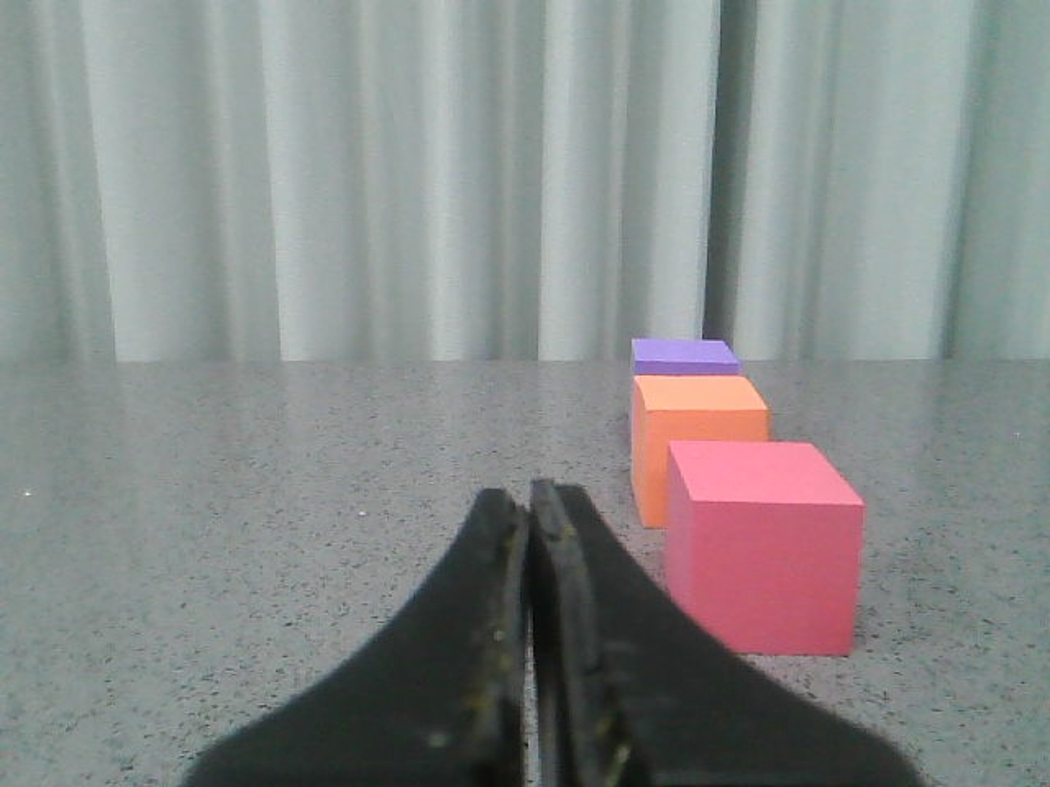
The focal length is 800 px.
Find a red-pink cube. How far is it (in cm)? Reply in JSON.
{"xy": [766, 520], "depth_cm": 28.5}
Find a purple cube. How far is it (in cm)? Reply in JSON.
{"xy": [658, 356], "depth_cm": 49.2}
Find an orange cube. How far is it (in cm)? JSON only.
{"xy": [706, 405], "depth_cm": 38.8}
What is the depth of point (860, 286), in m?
0.731
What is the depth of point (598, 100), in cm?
68.4
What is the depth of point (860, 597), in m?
0.336
